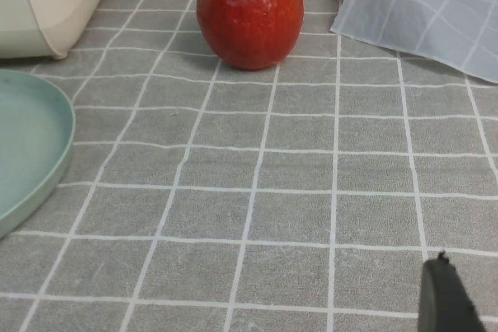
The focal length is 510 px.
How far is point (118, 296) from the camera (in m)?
0.254
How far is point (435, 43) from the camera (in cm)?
39.7
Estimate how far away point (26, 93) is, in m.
0.372
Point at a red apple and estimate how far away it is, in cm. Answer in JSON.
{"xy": [250, 0], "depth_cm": 35.8}
